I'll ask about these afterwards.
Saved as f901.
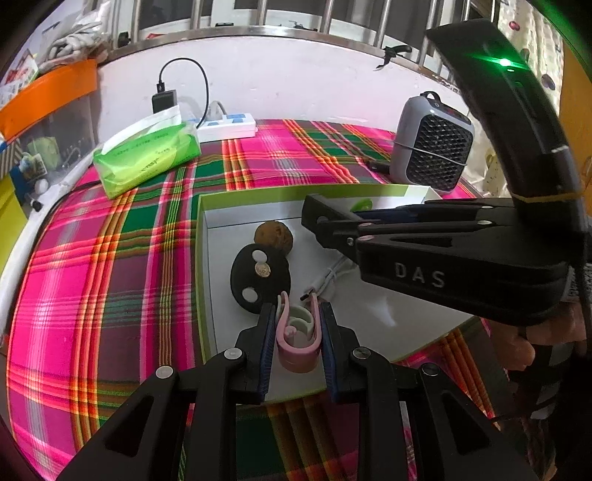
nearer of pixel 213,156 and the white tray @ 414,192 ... The white tray @ 414,192.
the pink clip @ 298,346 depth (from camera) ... 108 millimeters.
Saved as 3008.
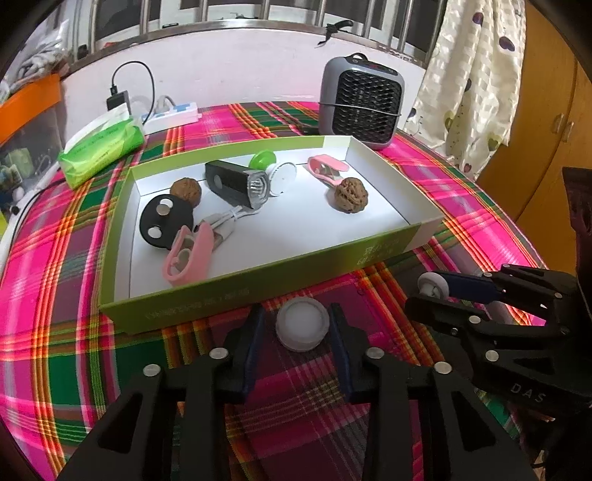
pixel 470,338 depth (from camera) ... 82 millimeters.
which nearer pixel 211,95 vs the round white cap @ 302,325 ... The round white cap @ 302,325.
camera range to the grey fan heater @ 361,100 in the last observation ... 238 millimeters.
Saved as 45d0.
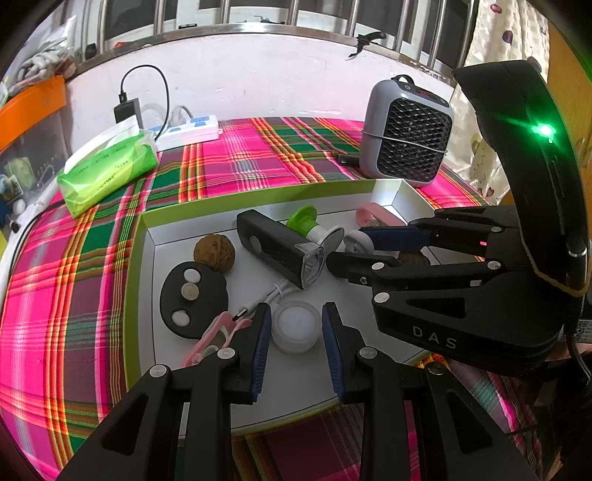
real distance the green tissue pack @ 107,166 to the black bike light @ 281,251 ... 247 millimeters.
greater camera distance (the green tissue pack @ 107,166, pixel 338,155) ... Pixel 338,155.
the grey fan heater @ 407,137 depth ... 211 millimeters.
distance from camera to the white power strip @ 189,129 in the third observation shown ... 286 millimeters.
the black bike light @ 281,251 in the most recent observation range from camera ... 130 millimeters.
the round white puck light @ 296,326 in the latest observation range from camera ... 113 millimeters.
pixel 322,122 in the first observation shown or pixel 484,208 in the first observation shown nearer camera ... Pixel 484,208 in the first observation shown.
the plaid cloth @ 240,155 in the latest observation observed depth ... 276 millimeters.
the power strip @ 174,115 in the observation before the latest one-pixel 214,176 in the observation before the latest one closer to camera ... Pixel 214,176 in the observation before the latest one.
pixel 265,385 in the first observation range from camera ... 70 millimeters.
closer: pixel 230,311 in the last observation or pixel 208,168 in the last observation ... Pixel 230,311 in the last observation.
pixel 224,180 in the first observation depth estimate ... 232 millimeters.
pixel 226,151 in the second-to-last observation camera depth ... 193 millimeters.
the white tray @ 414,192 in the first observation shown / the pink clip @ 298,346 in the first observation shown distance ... 206 millimeters.
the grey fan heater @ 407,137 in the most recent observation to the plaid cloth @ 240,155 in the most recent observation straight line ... 209 millimeters.
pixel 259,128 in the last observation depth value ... 362 millimeters.
